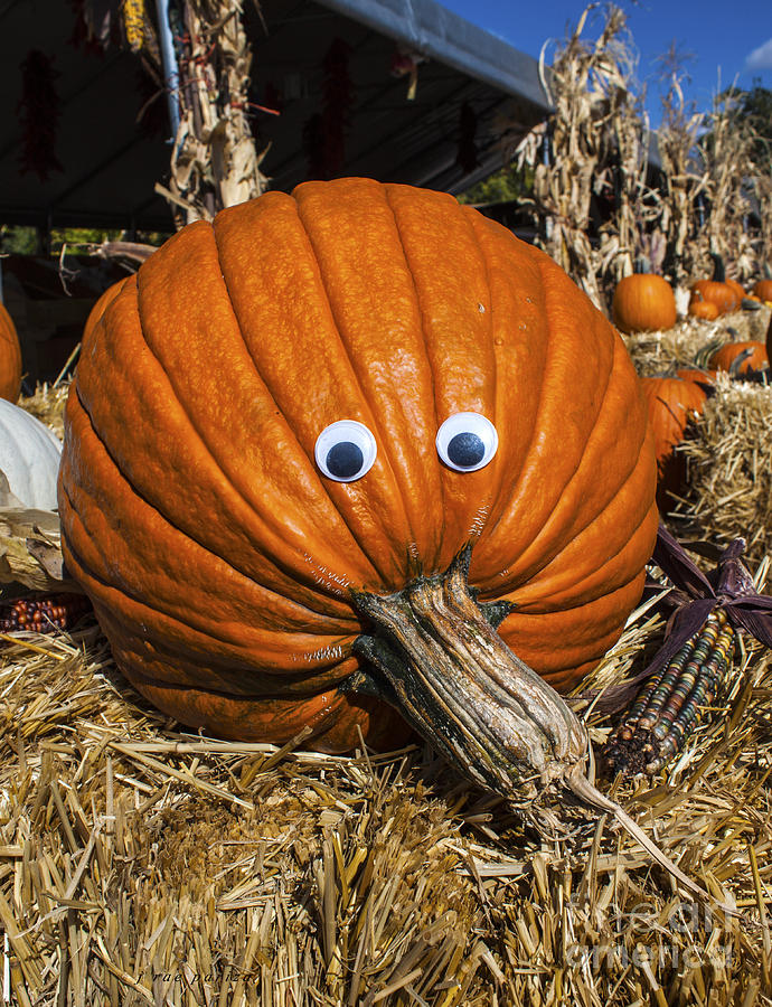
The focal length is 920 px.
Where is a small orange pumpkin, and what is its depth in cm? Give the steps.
Location: (671, 429)
Edges: (666, 513), (674, 377)
Size in the image = √((674 − 666)² + (513 − 377)²) = 136 px
Physical size ≈ 19.1 cm
Distance = focal length × physical size / size in the image = 920 × 19.1 / 136 = 129.2 cm
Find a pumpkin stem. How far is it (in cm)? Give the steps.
Location: (479, 695)
Edges: (355, 594), (731, 910)
Size in the image = √((731 − 355)² + (910 − 594)²) = 491 px
Physical size ≈ 29.0 cm
Distance = focal length × physical size / size in the image = 920 × 29.0 / 491 = 54.3 cm
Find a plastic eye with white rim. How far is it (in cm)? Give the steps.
Location: (467, 442)
Edges: (439, 454), (495, 429)
Size in the image = √((495 − 439)² + (454 − 429)²) = 61 px
Physical size ≈ 3.8 cm
Distance = focal length × physical size / size in the image = 920 × 3.8 / 61 = 57.3 cm
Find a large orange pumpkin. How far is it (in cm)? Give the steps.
Location: (350, 457)
Edges: (64, 524), (641, 394)
Size in the image = √((641 − 64)² + (524 − 394)²) = 591 px
Physical size ≈ 38.4 cm
Distance = focal length × physical size / size in the image = 920 × 38.4 / 591 = 59.8 cm
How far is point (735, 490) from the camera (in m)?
1.075
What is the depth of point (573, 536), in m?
0.618
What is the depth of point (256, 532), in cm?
56.4
